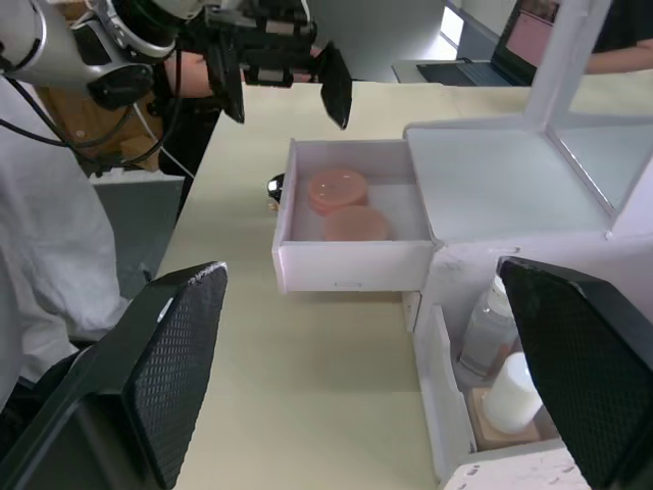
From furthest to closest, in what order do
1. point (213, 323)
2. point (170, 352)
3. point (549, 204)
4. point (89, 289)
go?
point (89, 289)
point (549, 204)
point (213, 323)
point (170, 352)

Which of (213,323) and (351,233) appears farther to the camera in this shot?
(351,233)

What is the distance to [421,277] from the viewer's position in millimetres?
292

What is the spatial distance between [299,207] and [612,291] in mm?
299

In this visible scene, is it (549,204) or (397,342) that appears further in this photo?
(397,342)

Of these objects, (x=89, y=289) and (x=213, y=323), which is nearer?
(x=213, y=323)

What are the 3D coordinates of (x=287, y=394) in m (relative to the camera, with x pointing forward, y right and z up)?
(0.311, -0.030, -0.118)

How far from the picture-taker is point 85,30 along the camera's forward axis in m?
0.322

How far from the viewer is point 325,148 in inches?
14.65

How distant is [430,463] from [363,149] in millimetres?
263

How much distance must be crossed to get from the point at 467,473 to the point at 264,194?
366 millimetres

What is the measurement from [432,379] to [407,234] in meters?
0.114

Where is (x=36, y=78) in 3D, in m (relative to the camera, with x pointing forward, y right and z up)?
(0.318, -0.233, 0.132)

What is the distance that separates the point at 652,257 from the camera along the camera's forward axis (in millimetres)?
267

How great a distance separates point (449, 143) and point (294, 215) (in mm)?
153

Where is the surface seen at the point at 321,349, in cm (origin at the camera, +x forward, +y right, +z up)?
(34.1, -0.4, -9.1)

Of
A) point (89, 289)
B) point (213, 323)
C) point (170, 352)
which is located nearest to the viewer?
point (170, 352)

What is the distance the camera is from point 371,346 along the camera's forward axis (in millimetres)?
343

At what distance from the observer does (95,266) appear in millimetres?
1004

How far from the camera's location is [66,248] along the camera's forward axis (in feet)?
3.009

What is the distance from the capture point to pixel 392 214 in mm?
351

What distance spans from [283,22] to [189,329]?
29.5 centimetres

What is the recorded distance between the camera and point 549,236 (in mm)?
260
